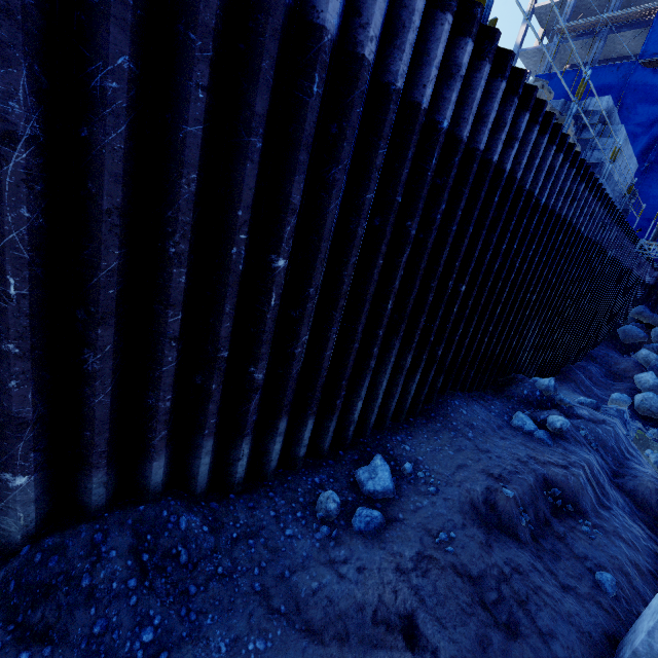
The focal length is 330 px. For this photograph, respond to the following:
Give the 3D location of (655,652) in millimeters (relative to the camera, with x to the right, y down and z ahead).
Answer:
(3496, 3463, 3523)

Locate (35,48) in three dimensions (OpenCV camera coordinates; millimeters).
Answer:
(-1677, -1601, 1880)

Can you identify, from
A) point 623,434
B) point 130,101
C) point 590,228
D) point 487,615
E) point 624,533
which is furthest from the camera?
point 590,228

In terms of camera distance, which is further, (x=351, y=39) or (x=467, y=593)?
(x=467, y=593)

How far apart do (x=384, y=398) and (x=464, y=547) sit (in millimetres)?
2444

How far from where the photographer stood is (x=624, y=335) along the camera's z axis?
1948 centimetres

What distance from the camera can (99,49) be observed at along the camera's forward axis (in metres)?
2.03

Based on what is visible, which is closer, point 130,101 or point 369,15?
point 130,101

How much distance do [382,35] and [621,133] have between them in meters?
11.5

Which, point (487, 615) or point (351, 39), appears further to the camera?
point (487, 615)

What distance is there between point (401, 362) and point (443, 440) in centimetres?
183

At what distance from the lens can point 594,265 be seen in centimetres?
1167

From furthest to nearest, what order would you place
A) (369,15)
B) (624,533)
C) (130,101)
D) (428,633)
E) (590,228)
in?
(590,228), (624,533), (428,633), (369,15), (130,101)

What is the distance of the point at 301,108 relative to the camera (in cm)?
296

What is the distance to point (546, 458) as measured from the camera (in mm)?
6641

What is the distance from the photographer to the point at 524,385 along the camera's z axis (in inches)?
360

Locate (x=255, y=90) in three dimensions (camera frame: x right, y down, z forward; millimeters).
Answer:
(-591, -1915, 2646)

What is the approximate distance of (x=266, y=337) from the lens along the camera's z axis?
11.9 ft

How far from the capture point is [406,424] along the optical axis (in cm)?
653

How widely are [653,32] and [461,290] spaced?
38993mm

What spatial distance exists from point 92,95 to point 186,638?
4.36 metres

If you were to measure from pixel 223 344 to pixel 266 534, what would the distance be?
2.41 metres

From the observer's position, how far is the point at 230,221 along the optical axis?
295 centimetres
